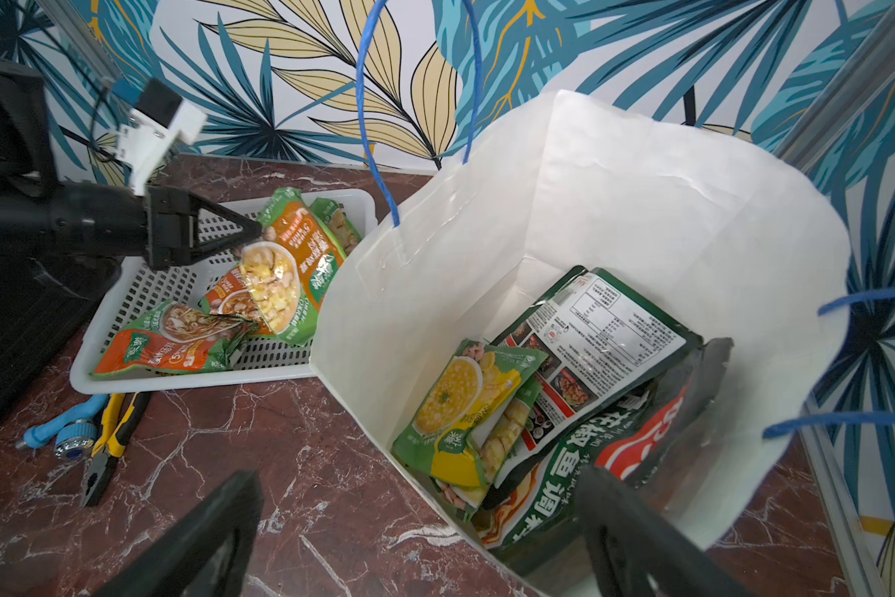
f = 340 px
<question>hmm, the green-and-yellow pouch seen at column 464, row 407... left of my hand or right? Tell me briefly.</question>
<answer>For the green-and-yellow pouch seen at column 464, row 407, it's right.</answer>
<question>How far are the fingers' ends from the larger dark pouch seen at column 594, row 350? Tell me briefly.</question>
<answer>It's 27.8 cm.</answer>
<question>How far to go forward till I'm level with the green-and-yellow pouch seen at column 464, row 407? Tell me briefly.</question>
<answer>The green-and-yellow pouch seen at column 464, row 407: 20.8 cm.</answer>
